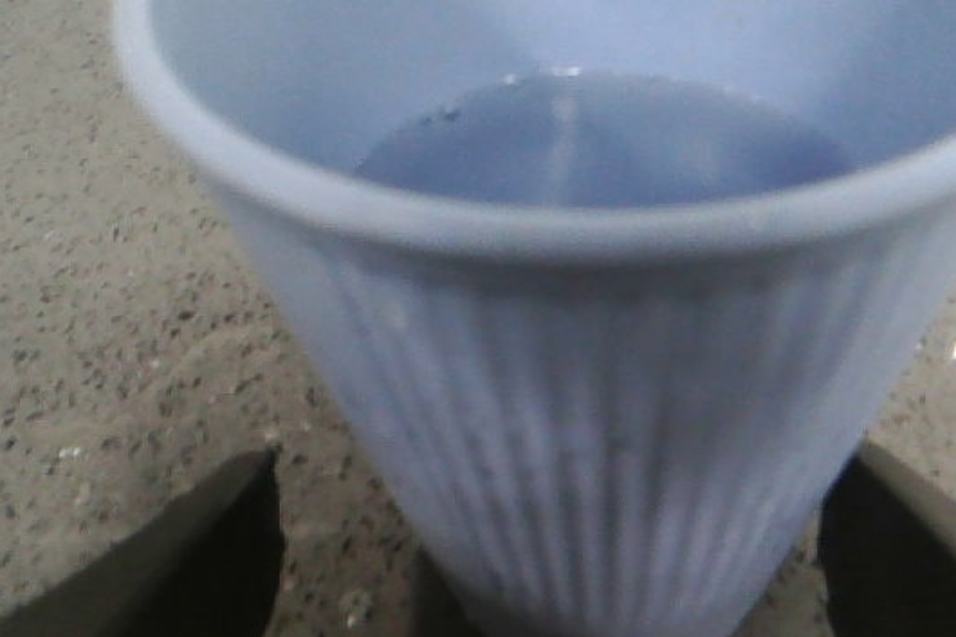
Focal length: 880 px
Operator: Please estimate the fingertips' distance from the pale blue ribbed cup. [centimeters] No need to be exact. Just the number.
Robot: 5
